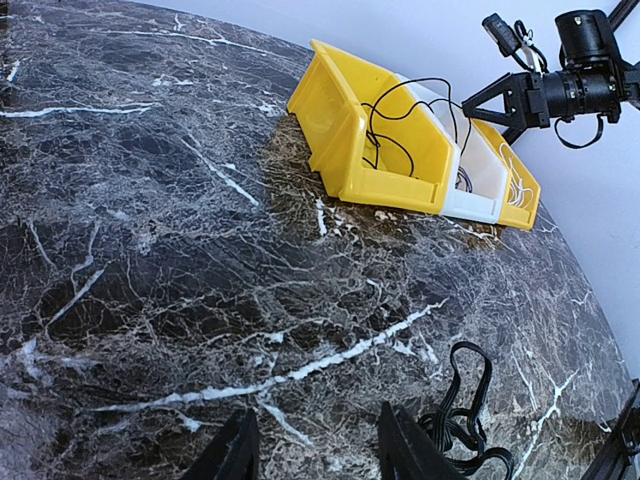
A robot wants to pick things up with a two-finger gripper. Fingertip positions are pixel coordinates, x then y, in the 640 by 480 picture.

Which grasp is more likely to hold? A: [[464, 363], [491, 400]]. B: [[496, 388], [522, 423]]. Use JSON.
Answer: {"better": "A", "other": "misses"}

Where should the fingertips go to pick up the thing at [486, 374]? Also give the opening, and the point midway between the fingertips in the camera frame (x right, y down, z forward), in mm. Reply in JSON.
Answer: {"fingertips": [[463, 371], [485, 398]], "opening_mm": 32, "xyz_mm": [129, 113, 233]}

